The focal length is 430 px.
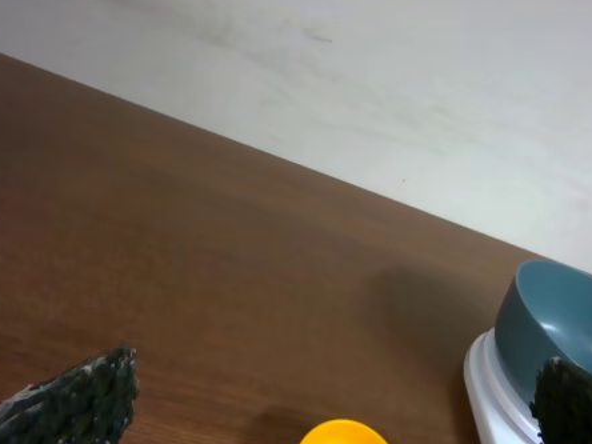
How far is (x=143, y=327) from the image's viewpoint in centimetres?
30.6

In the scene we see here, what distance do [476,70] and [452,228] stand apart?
222mm

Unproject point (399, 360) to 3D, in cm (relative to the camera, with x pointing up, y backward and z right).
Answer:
(-11.6, -35.4, 8.7)

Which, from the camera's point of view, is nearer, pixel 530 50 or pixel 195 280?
pixel 195 280

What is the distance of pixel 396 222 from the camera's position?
57.5 cm

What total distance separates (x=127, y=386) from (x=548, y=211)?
66.6 cm

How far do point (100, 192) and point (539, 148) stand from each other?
54.5 cm

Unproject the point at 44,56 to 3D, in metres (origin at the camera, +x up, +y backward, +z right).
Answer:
(0.215, -0.600, -0.325)

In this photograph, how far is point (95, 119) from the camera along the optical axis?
53.4cm

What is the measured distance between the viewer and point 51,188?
1.312 ft

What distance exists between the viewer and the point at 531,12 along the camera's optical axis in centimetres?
49.6

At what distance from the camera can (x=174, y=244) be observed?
39.0cm

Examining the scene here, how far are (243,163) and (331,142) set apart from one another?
12.8 centimetres

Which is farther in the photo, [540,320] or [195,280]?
[540,320]

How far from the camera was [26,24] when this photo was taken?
58.4 cm

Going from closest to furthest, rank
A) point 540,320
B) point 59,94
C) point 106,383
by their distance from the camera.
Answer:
point 106,383 < point 540,320 < point 59,94

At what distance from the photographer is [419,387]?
1.102ft

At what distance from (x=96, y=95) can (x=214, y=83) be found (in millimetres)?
152

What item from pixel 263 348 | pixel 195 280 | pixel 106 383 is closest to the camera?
pixel 106 383

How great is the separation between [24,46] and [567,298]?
0.71 meters

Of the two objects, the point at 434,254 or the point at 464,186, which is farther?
the point at 464,186

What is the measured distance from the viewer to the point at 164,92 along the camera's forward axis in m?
0.60

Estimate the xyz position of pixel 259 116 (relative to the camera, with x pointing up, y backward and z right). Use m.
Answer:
(0.144, -0.603, -0.048)
